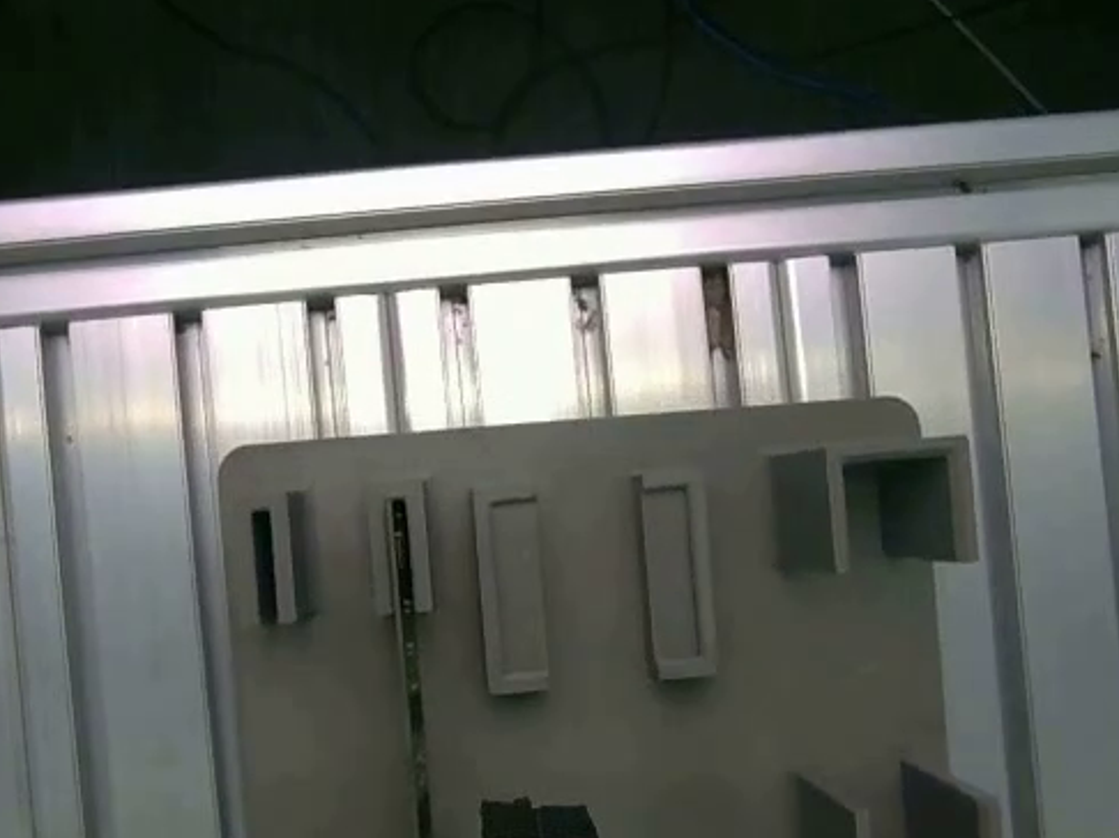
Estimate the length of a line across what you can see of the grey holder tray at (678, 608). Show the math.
True size ≈ 20.6 cm
Opposite edges: (240, 715), (938, 665)
Size in pixels = √((938 − 240)² + (715 − 665)²) = 700 px
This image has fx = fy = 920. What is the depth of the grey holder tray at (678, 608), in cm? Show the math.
Depth = focal length × true size ÷ size in pixels = 920 × 20.6 ÷ 700 = 27.1 cm
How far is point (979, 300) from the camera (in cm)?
28.1
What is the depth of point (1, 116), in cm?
109.6
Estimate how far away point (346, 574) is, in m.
0.264
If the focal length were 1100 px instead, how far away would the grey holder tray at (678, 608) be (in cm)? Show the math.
Depth = focal length × true size ÷ size in pixels = 1100 × 20.6 ÷ 700 = 32.4 cm
